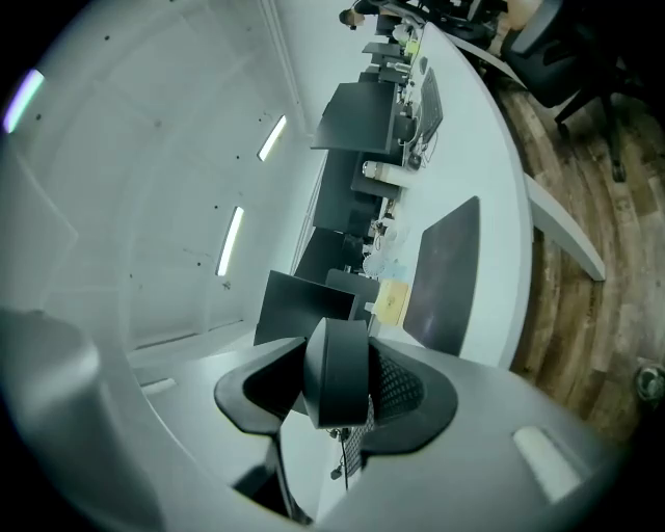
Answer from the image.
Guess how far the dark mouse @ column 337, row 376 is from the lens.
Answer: The depth is 6.3 cm.
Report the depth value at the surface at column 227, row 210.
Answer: Maybe 269.0 cm.
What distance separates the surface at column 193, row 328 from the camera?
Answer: I'd estimate 214.1 cm.
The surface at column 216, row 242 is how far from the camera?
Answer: I'd estimate 267.4 cm.
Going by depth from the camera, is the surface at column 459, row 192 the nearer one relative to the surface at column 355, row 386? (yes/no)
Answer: no
